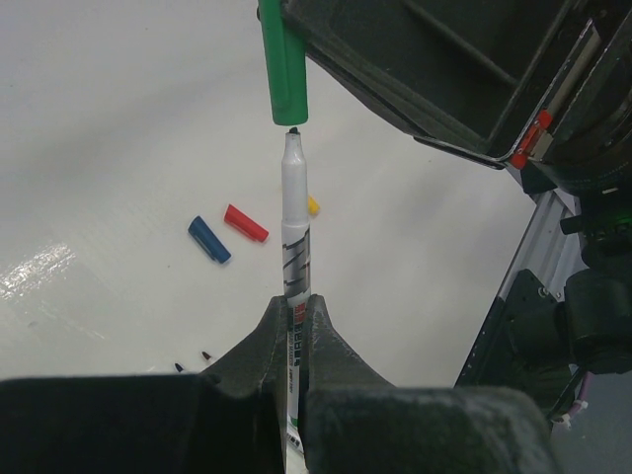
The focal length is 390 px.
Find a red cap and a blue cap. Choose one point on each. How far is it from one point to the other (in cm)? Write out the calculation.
Red cap: pixel (235, 217), depth ≈ 32.1 cm
Blue cap: pixel (200, 231), depth ≈ 30.2 cm
Offset in the image plane ≈ 2.6 cm
Depth offset = 32.1 - 30.2 = 1.9 cm
Total distance = √(offset in the image plane² + depth offset²) = √(2.6² + 1.9²) = 3.2 cm
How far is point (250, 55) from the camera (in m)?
0.411
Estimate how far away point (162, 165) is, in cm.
31.6
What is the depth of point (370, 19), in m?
0.103
